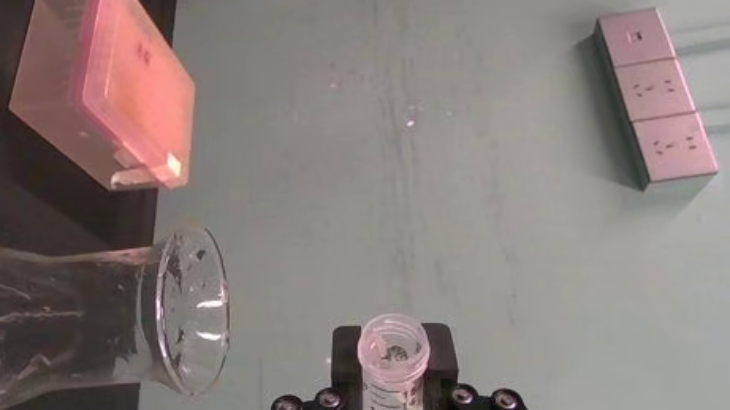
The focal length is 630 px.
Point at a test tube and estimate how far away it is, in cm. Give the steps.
Pixel: (391, 342)
Endpoints: (363, 392), (422, 392)
Apparent size = 422 - 363 = 59 px
Real size ~ 1.4 cm
Distance = focal length * real size / apparent size = 630 * 1.4 / 59 = 14.9 cm
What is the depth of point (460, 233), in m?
0.787
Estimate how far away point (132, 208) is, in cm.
44.6
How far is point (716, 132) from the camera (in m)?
0.799
